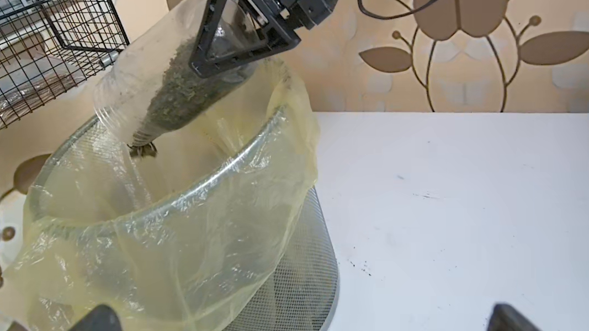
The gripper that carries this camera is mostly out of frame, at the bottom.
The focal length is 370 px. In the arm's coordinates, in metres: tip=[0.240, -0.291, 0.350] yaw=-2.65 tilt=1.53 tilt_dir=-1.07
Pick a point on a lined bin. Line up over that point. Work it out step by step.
Lined bin: pixel (291, 318)
Spot straight below the gripper: below the picture
Error right in the picture ~ -0.096 m
Error up in the picture ~ 0.189 m
Picture right, in the arm's axes = (cos(yaw), sin(yaw)) = (cos(-2.65), sin(-2.65)) = (-0.882, -0.472)
Picture up, in the arm's axes = (-sin(yaw), cos(yaw)) = (0.472, -0.882)
Move = error right * picture right + error up * picture up = -0.096 * (-0.882, -0.472) + 0.189 * (0.472, -0.882) = (0.174, -0.121) m
Target = tip + move = (0.240, -0.291) + (0.174, -0.121) = (0.414, -0.412) m
Length of the move = sqrt(0.174**2 + (-0.121)**2) = 0.212 m
Lined up to begin with (within 0.02 m)? 0.212 >= 0.02, so no
